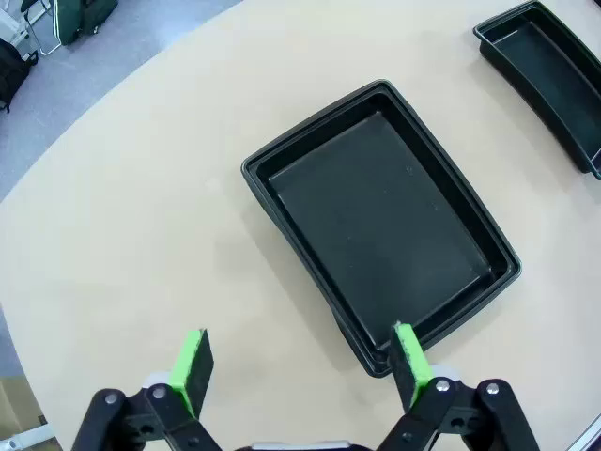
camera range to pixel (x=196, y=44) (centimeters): 32
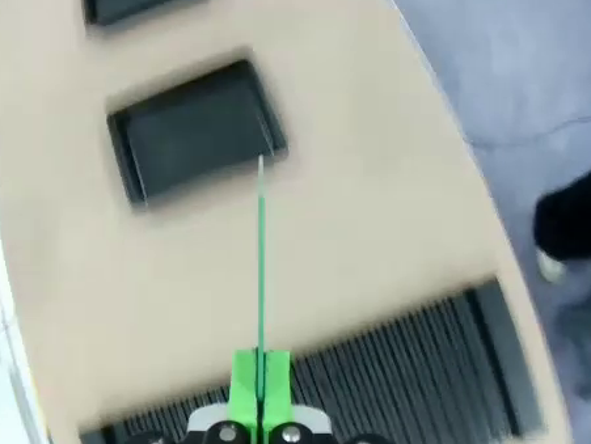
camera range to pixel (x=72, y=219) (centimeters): 54
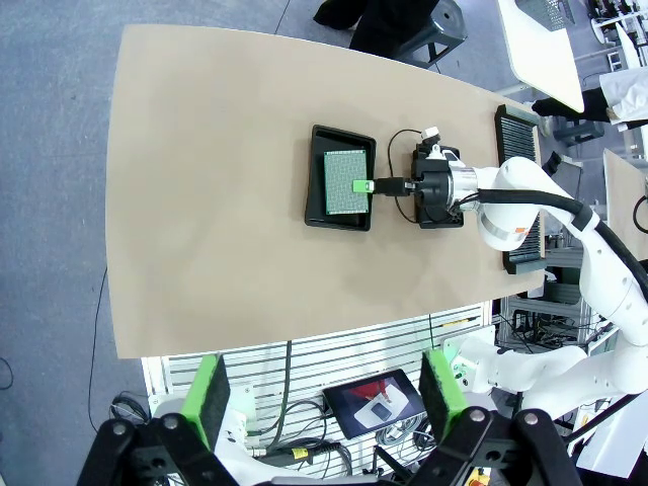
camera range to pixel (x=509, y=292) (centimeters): 98
